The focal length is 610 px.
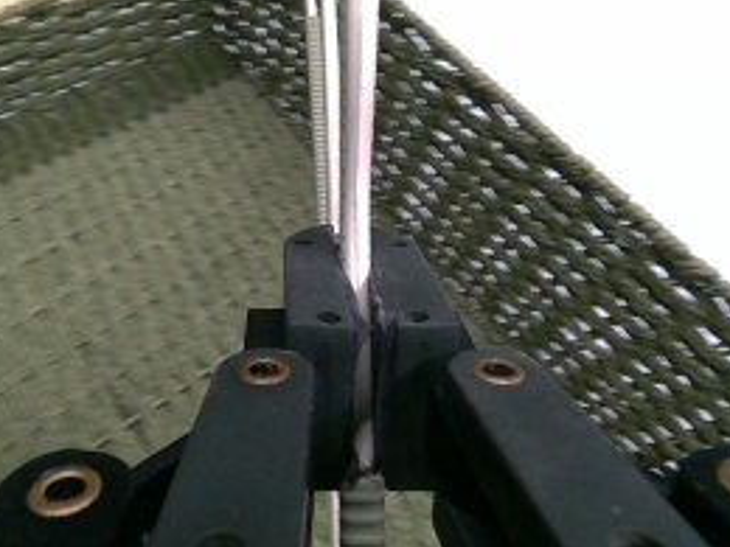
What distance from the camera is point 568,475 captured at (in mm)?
62

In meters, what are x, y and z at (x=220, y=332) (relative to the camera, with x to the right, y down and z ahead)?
(-0.071, 0.029, 0.291)

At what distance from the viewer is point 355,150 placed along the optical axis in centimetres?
9.3

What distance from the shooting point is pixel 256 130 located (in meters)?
0.355

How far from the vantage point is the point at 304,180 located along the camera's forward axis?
34.4cm

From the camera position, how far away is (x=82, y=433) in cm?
25.4

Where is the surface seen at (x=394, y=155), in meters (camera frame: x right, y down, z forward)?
(0.014, -0.059, 0.309)

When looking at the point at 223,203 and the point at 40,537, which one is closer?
the point at 40,537

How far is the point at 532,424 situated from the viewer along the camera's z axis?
2.74 inches

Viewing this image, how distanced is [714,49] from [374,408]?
538mm

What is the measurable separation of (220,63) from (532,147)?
0.217 metres

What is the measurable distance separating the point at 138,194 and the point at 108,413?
119 millimetres

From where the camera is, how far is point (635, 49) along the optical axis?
19.14 inches

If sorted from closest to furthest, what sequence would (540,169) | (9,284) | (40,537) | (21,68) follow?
(40,537) < (540,169) < (9,284) < (21,68)

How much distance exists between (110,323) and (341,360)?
0.227 m

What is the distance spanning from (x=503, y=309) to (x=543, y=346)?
0.025 meters

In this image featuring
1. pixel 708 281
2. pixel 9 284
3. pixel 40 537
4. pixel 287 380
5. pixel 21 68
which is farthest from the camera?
pixel 21 68

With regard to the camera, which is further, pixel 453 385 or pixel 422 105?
pixel 422 105

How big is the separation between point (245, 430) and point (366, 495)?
3.0 cm

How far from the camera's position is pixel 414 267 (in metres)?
0.106

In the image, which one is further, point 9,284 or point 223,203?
point 223,203

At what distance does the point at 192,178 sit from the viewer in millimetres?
329

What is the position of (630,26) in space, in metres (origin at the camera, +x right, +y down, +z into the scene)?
(0.206, -0.194, 0.500)
